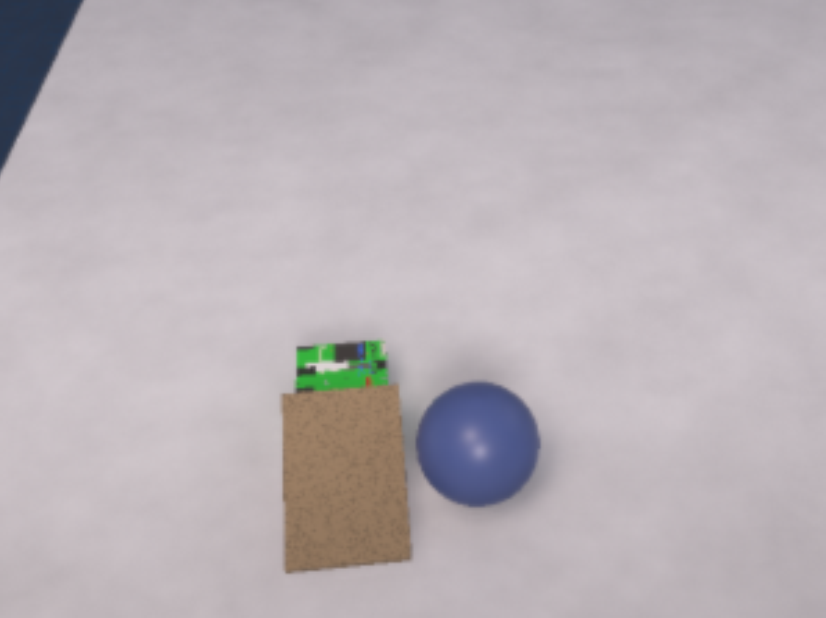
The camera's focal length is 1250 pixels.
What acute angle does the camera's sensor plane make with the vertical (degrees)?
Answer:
40
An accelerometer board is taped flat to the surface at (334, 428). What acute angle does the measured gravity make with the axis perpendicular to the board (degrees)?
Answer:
18
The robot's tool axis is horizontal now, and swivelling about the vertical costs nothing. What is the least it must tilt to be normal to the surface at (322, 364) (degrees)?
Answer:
90
